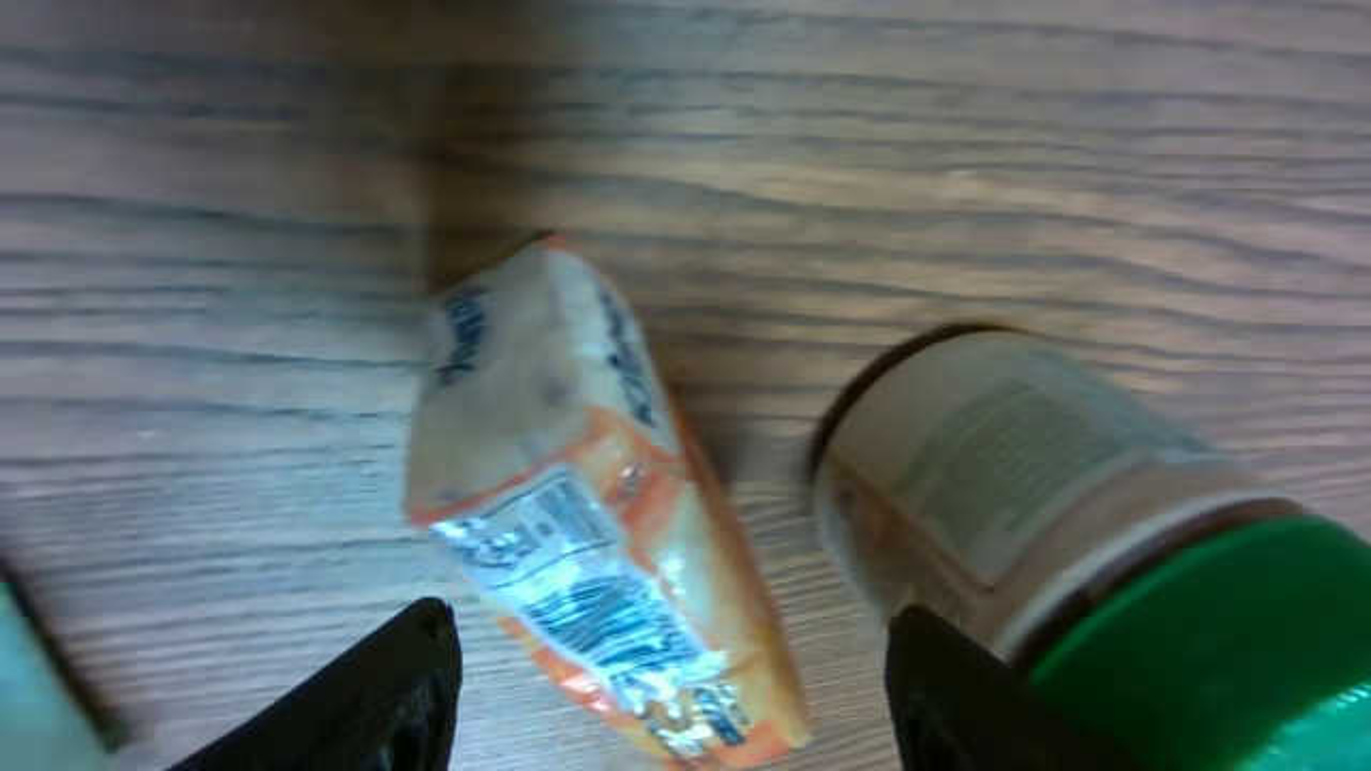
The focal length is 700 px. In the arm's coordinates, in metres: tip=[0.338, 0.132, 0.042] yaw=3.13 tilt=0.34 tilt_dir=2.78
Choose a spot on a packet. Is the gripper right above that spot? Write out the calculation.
Packet: at (590, 536)
Where the gripper would land: (678, 637)
Error right in the picture ≈ -0.011 m
Error up in the picture ≈ 0.022 m
Picture right, in the arm's axes = (cos(yaw), sin(yaw)) = (cos(3.13), sin(3.13)) = (-1.000, 0.012)
Picture up, in the arm's axes = (-sin(yaw), cos(yaw)) = (-0.012, -1.000)
Move = error right × picture right + error up × picture up = -0.011 × (-1.000, 0.012) + 0.022 × (-0.012, -1.000) = (0.011, -0.022) m
Target = tip + move = (0.338, 0.132) + (0.011, -0.022) = (0.349, 0.110) m
Length of the move = √(0.011² + (-0.022)²) = 0.025 m
Lined up (within 0.02 m)? 0.025 ≥ 0.02, so no
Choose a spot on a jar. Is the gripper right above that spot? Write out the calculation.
Jar: at (1050, 515)
Where the gripper would land: (678, 637)
Error right in the picture ≈ 0.055 m
Error up in the picture ≈ 0.011 m
Picture right, in the arm's axes = (cos(yaw), sin(yaw)) = (cos(3.13), sin(3.13)) = (-1.000, 0.012)
Picture up, in the arm's axes = (-sin(yaw), cos(yaw)) = (-0.012, -1.000)
Move = error right × picture right + error up × picture up = 0.055 × (-1.000, 0.012) + 0.011 × (-0.012, -1.000) = (-0.055, -0.010) m
Target = tip + move = (0.338, 0.132) + (-0.055, -0.010) = (0.283, 0.122) m
Length of the move = √((-0.055)² + (-0.010)²) = 0.056 m
Lined up (within 0.02 m)? 0.056 ≥ 0.02, so no
